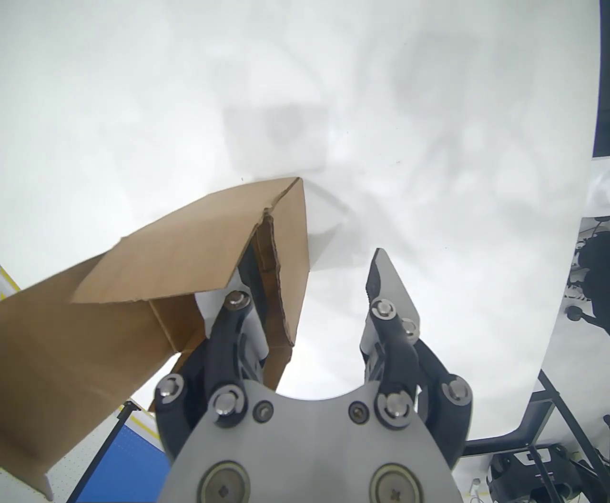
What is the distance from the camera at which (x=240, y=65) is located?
133 millimetres

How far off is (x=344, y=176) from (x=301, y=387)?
26.4 cm

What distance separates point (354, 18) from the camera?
0.12 m

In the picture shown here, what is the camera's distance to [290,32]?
0.403ft

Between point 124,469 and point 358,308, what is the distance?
2498mm

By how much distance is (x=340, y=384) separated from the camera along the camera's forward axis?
275 millimetres

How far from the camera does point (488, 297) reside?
0.630ft

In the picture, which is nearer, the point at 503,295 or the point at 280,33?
the point at 280,33

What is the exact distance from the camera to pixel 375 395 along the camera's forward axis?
0.06m

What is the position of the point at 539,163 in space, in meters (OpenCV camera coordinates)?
(0.150, -0.058, 0.139)

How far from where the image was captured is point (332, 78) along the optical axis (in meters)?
0.13

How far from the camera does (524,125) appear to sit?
0.428 feet

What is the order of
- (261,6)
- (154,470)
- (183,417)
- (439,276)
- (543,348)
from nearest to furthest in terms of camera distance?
(183,417) < (261,6) < (439,276) < (543,348) < (154,470)

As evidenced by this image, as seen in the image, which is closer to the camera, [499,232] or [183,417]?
[183,417]

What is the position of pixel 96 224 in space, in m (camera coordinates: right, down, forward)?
(-0.198, -0.025, 0.200)

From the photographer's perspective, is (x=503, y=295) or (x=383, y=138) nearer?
(x=383, y=138)

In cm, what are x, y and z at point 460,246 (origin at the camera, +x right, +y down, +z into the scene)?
(11.5, -0.4, 17.3)

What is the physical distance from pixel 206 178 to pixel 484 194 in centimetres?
20.0

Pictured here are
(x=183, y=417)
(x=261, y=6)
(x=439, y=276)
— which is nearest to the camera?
(x=183, y=417)

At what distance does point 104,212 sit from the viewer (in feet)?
0.63

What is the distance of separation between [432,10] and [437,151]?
2.98 inches

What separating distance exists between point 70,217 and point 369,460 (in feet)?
0.96

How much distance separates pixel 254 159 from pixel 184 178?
0.06m
